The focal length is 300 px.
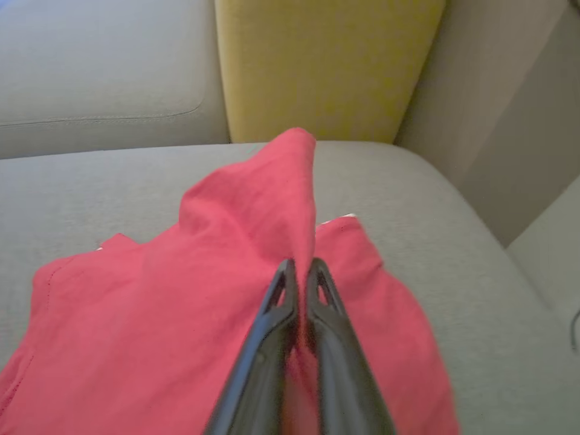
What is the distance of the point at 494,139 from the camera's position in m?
0.385

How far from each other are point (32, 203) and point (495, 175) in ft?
1.878

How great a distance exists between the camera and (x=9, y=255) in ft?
0.876

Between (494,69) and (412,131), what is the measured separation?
0.571ft

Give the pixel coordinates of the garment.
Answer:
(163, 314)

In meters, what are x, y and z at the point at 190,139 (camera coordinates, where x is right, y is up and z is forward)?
(-0.171, 0.132, 0.525)

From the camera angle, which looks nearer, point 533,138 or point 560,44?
point 560,44

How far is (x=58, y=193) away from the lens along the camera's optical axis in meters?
0.334

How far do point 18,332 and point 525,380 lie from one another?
0.389 meters

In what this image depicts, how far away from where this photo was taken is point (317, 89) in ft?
1.442

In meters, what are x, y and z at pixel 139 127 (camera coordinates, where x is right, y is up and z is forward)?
(-0.241, 0.144, 0.495)

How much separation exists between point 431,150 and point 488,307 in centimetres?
30.8

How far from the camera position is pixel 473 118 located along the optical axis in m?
0.408

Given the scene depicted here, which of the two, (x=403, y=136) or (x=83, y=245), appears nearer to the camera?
(x=83, y=245)

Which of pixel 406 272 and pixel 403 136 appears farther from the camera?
pixel 403 136

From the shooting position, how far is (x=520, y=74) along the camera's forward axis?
33.4 cm

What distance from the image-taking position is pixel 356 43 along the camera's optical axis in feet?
1.329

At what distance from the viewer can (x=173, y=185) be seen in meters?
0.339
